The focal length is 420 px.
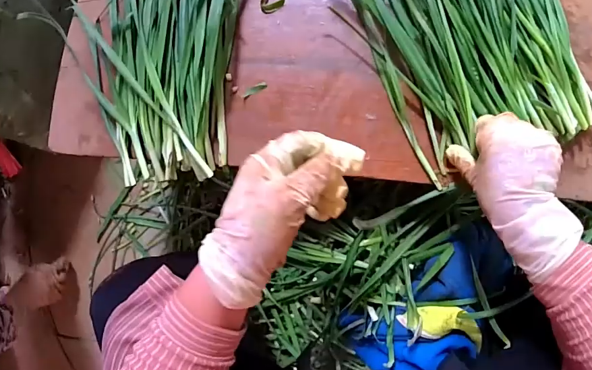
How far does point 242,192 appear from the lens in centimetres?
28.2

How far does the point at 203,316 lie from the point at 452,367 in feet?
0.993

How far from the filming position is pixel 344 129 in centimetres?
42.6

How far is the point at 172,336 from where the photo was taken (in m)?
0.269

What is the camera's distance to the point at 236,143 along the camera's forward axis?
1.438 ft

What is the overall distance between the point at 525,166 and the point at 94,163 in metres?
0.831

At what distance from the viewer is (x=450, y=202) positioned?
19.13 inches

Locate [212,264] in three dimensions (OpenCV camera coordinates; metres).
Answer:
(-0.056, 0.050, 0.264)

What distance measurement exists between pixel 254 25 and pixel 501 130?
287 mm

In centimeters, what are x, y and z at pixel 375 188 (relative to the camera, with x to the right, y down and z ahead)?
(10.1, 0.5, 52.5)

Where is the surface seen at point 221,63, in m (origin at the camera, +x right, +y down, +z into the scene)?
(-0.086, -0.131, 0.437)

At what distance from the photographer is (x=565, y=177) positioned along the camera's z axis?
0.397m

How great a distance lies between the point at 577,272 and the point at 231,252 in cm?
26.4

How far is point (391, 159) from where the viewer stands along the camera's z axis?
0.419m

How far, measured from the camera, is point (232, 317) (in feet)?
0.956

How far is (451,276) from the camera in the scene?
17.51 inches

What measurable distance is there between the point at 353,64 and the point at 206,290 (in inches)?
11.07

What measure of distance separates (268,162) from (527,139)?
0.705 feet
